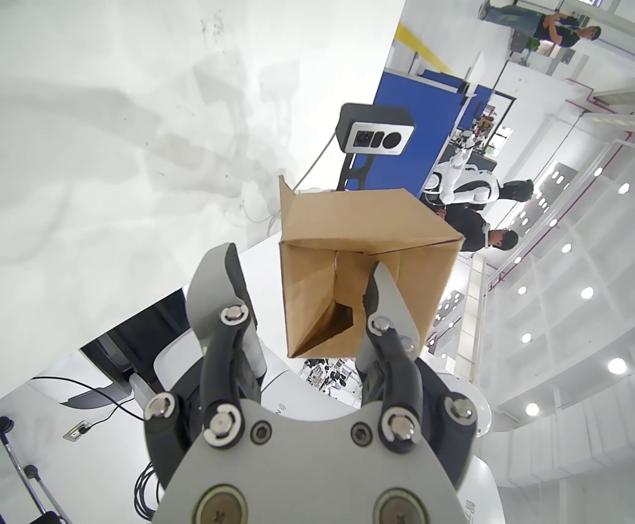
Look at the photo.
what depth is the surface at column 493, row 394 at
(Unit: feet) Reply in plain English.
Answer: It's 16.5 feet away.
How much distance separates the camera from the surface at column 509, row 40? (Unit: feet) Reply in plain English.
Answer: 13.9 feet.
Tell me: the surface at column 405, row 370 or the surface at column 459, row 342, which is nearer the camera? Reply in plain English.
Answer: The surface at column 405, row 370 is nearer.
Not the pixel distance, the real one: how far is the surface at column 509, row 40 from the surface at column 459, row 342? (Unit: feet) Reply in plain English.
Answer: About 21.9 feet apart.
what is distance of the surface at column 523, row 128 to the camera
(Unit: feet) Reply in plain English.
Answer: About 15.8 feet.
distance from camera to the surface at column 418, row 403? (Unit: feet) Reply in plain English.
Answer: The camera is 0.2 feet from the surface at column 418, row 403.
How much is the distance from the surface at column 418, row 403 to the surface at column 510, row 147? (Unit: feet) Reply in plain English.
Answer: approx 24.1 feet
